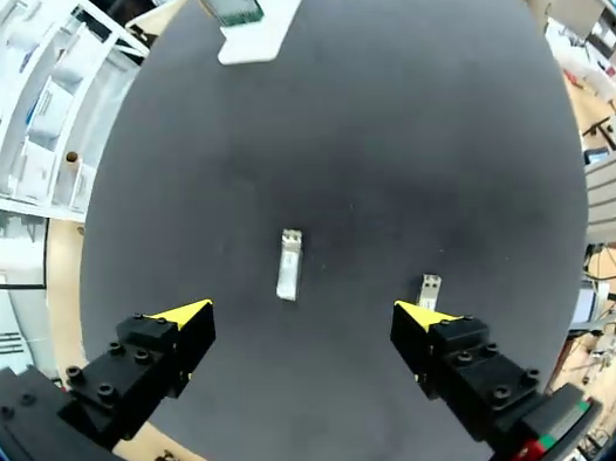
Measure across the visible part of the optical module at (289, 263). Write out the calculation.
True size ≈ 5.7 cm
Edges: (286, 299), (293, 229)
Apparent size = √((293 - 286)² + (299 - 229)²) = 70 px
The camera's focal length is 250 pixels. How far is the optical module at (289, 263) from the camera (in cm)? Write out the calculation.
Depth = focal length · true size / apparent size = 250 · 5.7 / 70 = 20.4 cm
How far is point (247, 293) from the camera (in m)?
0.205
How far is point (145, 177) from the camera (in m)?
0.262
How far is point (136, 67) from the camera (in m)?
1.319
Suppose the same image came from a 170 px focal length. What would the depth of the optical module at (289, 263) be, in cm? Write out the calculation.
Depth = focal length · true size / apparent size = 170 · 5.7 / 70 = 13.8 cm
